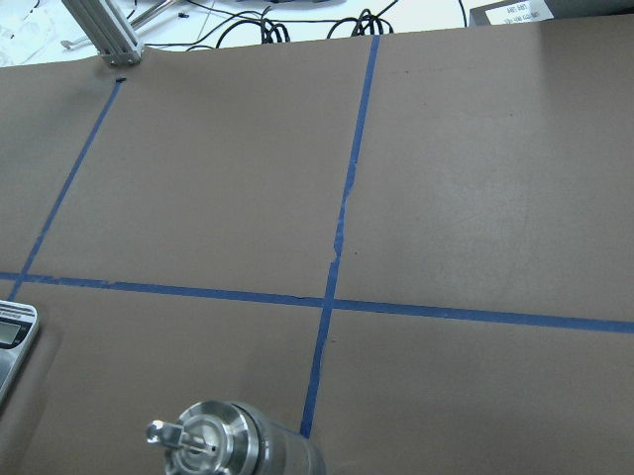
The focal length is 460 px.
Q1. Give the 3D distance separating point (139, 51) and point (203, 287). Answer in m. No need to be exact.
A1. The vector from point (139, 51) to point (203, 287) has a length of 0.44 metres.

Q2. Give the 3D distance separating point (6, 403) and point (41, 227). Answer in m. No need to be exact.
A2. The vector from point (6, 403) to point (41, 227) has a length of 0.23 metres.

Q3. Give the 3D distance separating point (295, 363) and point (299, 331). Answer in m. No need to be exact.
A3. The vector from point (295, 363) to point (299, 331) has a length of 0.03 metres.

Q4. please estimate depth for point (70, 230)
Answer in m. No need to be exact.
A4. The z-distance from the camera to point (70, 230) is 0.59 metres.

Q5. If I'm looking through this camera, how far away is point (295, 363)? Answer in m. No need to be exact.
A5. Seen from the camera, point (295, 363) lies at a depth of 0.43 metres.

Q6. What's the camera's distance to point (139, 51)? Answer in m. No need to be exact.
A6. Point (139, 51) has a depth from the camera of 0.72 metres.

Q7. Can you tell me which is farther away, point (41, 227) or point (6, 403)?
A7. Ranking point (41, 227) and point (6, 403) by depth, the farther comes out as point (41, 227).

